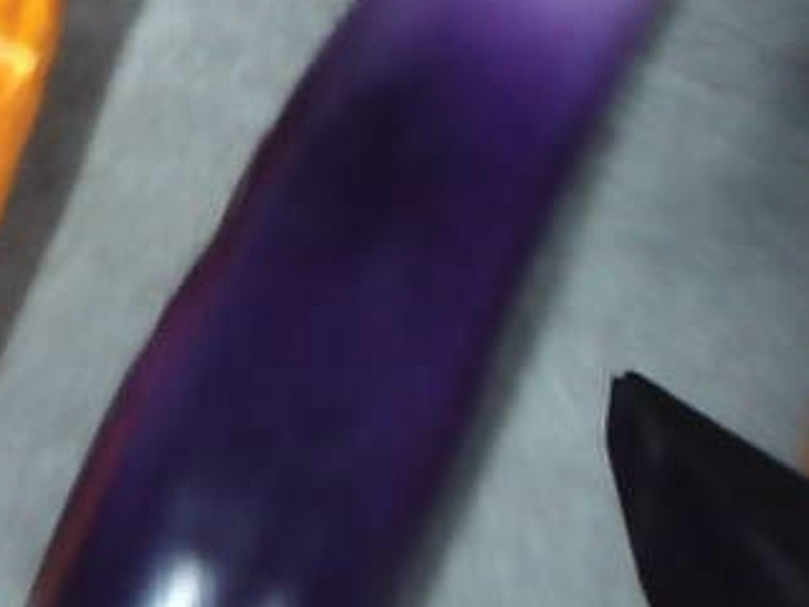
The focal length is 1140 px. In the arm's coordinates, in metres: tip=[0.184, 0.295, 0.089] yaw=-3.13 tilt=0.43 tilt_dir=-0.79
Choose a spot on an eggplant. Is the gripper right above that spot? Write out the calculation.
Eggplant: at (284, 428)
Going straight down, the gripper lands at: (371, 342)
Offset right in the picture ≈ -0.009 m
Offset up in the picture ≈ -0.010 m
Picture right, in the arm's axes = (cos(yaw), sin(yaw)) = (cos(-3.13), sin(-3.13)) = (-1.000, -0.012)
Picture up, in the arm's axes = (-sin(yaw), cos(yaw)) = (0.012, -1.000)
Move = offset right × picture right + offset up × picture up = -0.009 × (-1.000, -0.012) + (-0.010) × (0.012, -1.000) = (0.009, 0.010) m
Target = tip + move = (0.184, 0.295) + (0.009, 0.010) = (0.193, 0.305) m
Distance to move = √(0.009² + 0.010²) = 0.013 m
Lined up (within 0.02 m)? 0.013 < 0.02, so yes
